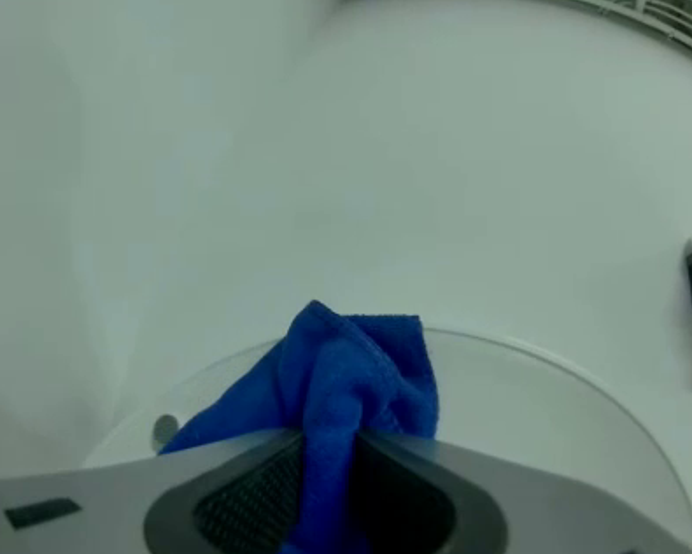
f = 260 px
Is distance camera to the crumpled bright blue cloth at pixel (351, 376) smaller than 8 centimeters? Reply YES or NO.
NO

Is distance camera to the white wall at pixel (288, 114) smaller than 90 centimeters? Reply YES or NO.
YES

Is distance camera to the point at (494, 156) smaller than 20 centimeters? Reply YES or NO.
NO

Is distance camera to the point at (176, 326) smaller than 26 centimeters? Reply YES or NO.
NO

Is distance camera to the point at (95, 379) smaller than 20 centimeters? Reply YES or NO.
NO

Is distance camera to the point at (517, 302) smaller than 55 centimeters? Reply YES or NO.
YES

